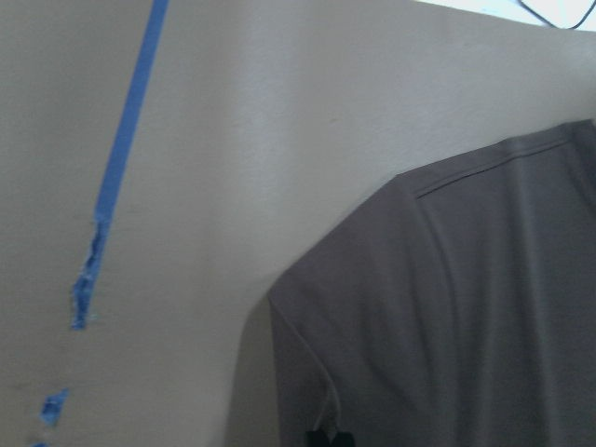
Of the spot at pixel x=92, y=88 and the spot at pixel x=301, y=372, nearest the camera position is the spot at pixel x=301, y=372.
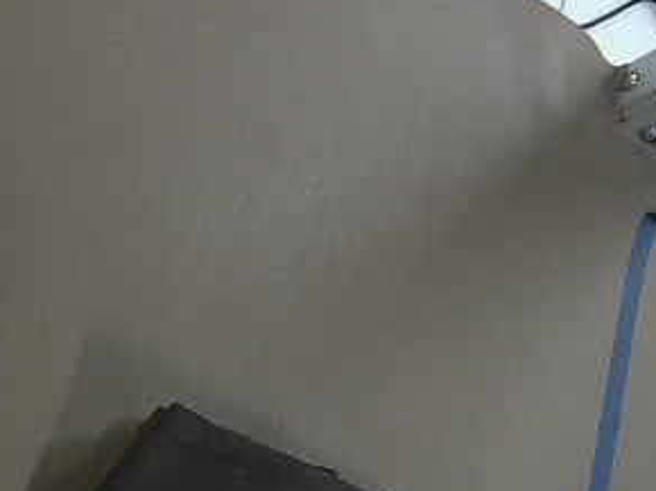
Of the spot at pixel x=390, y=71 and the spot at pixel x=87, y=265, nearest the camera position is the spot at pixel x=87, y=265.
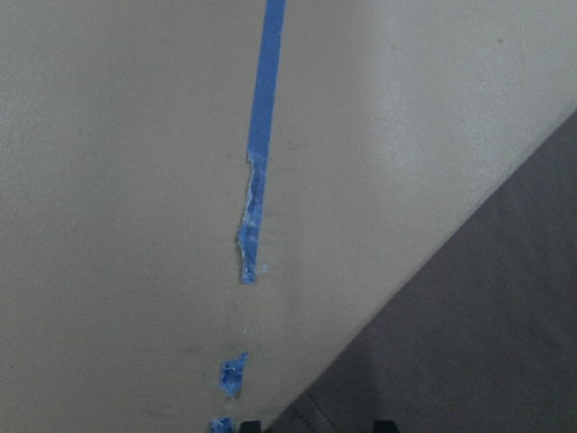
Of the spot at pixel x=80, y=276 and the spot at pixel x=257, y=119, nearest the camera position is the spot at pixel x=80, y=276.
